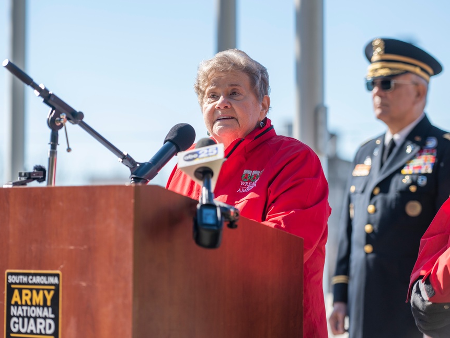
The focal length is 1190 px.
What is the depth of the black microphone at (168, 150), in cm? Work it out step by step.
Opposite edges: (191, 125), (132, 183)
Actual size across the view ≈ 25.9 cm
Apparent size = √((191 − 132)² + (183 − 125)²) = 83 px
Distance from the camera = focal length × actual size / apparent size = 1190 × 25.9 / 83 = 371.3 cm
